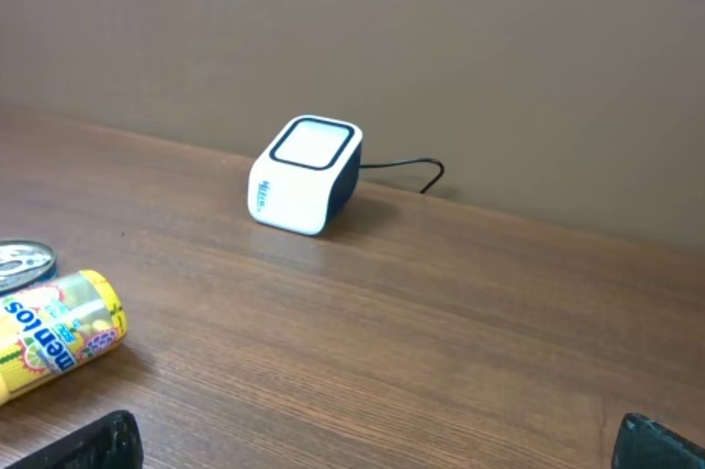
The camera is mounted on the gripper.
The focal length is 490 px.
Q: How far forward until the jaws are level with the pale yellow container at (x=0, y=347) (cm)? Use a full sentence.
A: Ignoring sideways offset, the pale yellow container at (x=0, y=347) is ahead of the fingertips along the tool axis by 15.0cm.
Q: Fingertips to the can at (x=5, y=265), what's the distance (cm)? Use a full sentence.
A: The separation between the fingertips and the can at (x=5, y=265) measures 37.8cm.
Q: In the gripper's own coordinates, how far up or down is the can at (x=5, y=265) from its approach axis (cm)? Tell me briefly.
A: You'd move 8.3cm down.
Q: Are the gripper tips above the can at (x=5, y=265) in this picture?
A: No.
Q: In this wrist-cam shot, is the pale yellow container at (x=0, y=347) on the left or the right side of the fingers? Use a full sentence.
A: The lateral correction needed for the pale yellow container at (x=0, y=347) is to the left.
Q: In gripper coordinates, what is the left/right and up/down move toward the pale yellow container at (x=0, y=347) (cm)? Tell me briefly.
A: Move 21.0cm left and 8.7cm down.
